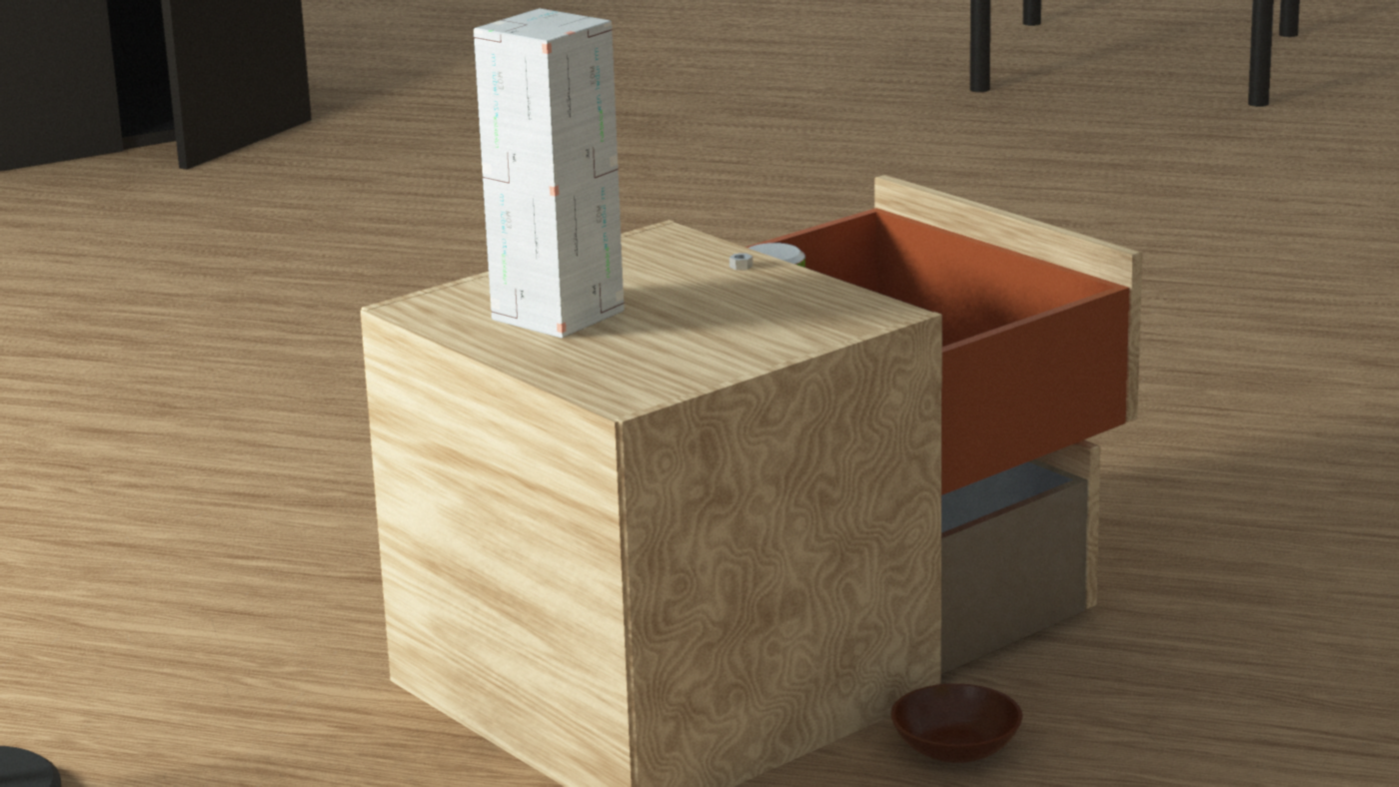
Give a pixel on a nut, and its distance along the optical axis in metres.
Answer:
[740,262], 2.135 metres

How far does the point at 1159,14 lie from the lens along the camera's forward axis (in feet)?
13.60

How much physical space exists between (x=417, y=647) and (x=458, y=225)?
1.21 metres

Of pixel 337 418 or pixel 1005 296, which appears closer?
pixel 1005 296

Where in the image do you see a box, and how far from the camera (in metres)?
(550, 170), 1.962 metres

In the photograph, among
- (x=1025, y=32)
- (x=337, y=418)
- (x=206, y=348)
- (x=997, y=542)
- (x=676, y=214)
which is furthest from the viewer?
(x=1025, y=32)

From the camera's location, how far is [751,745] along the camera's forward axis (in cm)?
202.1

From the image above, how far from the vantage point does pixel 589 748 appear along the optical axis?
1.99 m

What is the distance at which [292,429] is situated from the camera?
2697 mm

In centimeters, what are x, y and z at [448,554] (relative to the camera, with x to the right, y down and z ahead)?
(-19.0, 12.2, 207.2)

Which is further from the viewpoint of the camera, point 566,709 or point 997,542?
point 997,542

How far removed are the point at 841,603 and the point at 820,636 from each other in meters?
0.03

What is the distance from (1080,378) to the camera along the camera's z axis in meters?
2.17

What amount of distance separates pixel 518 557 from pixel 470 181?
1.52m

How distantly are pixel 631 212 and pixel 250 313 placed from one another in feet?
1.72

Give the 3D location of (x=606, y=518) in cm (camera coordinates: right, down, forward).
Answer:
(-6.5, 8.7, 189.1)

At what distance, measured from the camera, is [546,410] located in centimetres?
191.4

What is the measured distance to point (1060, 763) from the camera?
2.04 metres

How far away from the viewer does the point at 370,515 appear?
2.50 meters
